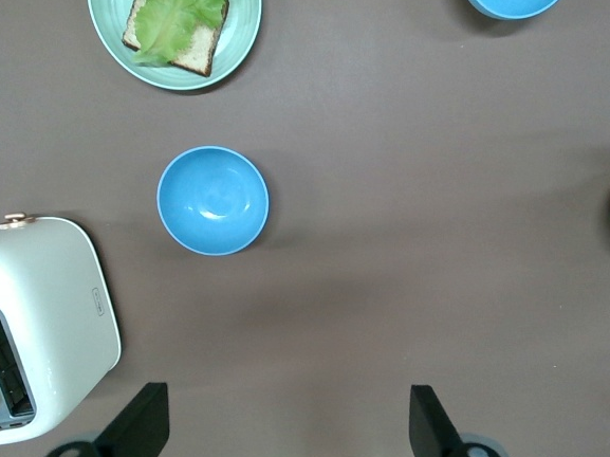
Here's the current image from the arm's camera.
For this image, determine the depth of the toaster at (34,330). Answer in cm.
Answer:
About 41.7 centimeters.
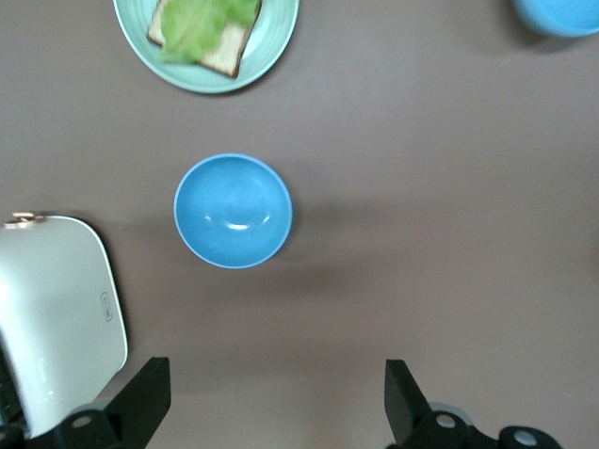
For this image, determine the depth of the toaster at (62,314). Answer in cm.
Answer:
About 37.1 centimeters.
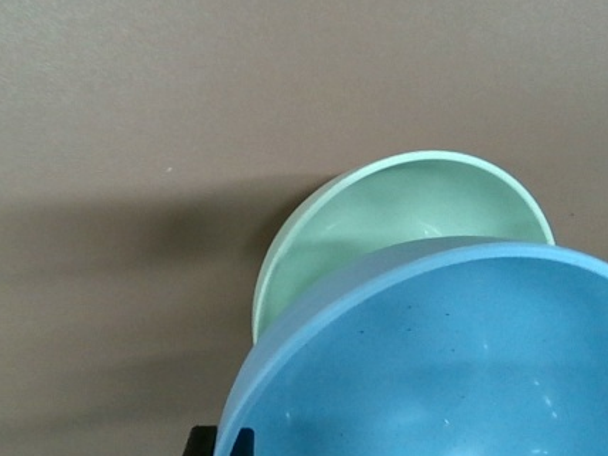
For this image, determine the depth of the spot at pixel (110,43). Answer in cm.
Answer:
About 21.3 centimeters.
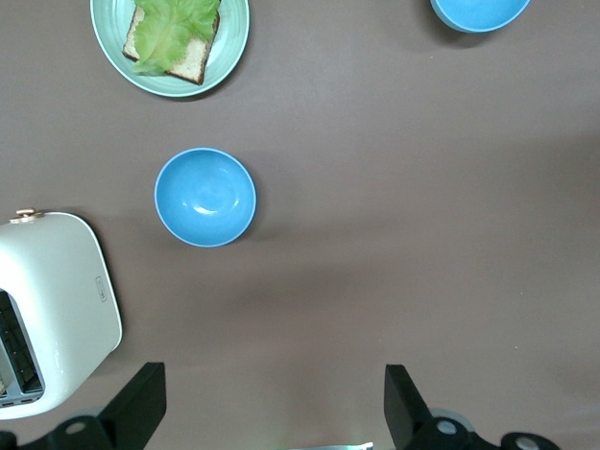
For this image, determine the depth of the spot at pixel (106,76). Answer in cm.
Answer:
About 51.1 centimeters.
